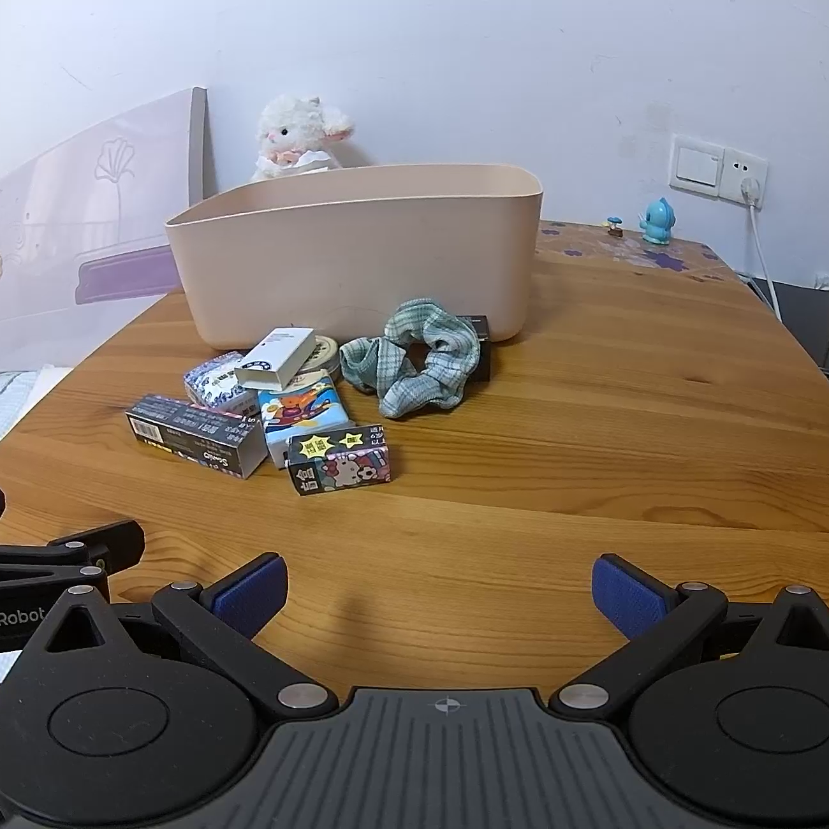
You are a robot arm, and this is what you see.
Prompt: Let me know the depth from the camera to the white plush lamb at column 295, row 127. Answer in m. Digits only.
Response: 0.550

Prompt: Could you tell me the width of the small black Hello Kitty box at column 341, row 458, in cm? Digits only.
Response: 3.0

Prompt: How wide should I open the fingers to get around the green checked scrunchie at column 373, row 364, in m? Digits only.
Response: 0.071

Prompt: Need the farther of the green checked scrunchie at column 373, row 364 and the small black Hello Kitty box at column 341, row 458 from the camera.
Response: green checked scrunchie

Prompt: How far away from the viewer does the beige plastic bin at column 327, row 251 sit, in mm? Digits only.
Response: 292

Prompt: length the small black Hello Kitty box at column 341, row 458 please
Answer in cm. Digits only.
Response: 5.1

